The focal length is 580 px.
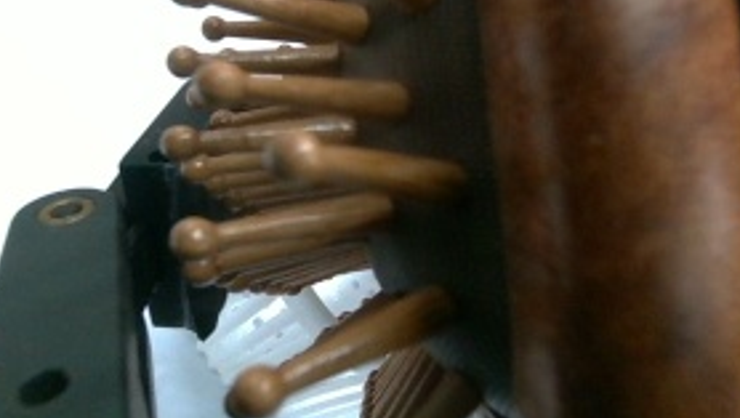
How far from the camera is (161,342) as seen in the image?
0.189 meters

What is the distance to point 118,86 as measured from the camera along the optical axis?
0.222 meters

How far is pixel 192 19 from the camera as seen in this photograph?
25.8 centimetres

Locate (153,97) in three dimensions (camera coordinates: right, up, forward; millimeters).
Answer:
(-88, 45, 229)

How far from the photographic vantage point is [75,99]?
8.28 inches

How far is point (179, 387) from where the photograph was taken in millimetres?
188

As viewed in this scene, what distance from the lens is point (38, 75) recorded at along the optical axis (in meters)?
0.206

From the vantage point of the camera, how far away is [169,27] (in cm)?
24.8

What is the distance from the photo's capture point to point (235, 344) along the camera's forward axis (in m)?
0.178

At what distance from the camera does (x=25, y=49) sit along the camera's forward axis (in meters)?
0.208
